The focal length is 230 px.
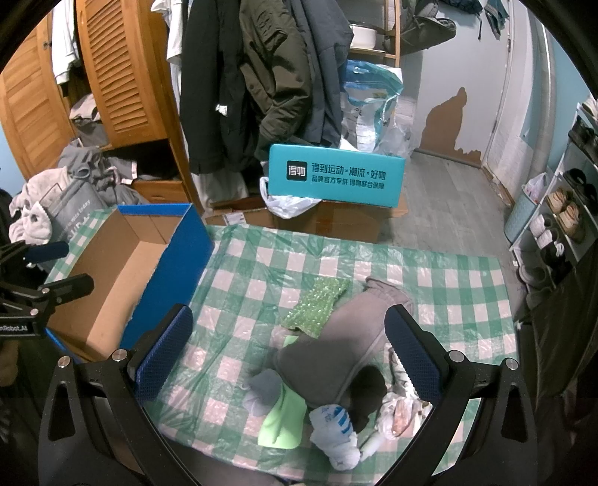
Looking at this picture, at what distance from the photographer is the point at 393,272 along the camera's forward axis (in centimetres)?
37.3

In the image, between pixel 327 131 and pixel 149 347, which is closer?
pixel 149 347

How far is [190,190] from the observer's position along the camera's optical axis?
3.007 feet

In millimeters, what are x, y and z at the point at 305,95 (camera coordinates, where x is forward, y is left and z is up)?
(442, -36, 328)

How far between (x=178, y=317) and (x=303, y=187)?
20.59 inches

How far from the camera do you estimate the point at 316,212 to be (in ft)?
2.095

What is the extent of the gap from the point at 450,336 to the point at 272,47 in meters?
0.688

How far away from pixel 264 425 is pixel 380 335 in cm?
19.4

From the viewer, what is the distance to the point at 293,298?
1.196ft

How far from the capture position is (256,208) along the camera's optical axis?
2.885ft

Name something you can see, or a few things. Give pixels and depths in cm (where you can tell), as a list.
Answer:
- long grey sock (348, 333): 27.7 cm
- teal printed box (336, 175): 54.4 cm
- wooden louvred wardrobe (120, 74)
- sparkly green cloth (318, 305): 31.0 cm
- green checked tablecloth (307, 261): 40.1 cm

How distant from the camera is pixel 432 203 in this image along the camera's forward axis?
103.4 cm

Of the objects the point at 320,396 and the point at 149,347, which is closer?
the point at 149,347

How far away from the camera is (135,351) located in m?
0.062

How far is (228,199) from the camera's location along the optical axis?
3.020ft

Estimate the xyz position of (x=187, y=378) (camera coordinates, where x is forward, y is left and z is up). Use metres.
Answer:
(0.265, 0.146, -0.196)

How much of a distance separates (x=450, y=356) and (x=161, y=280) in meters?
0.316

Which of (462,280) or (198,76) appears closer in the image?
(462,280)
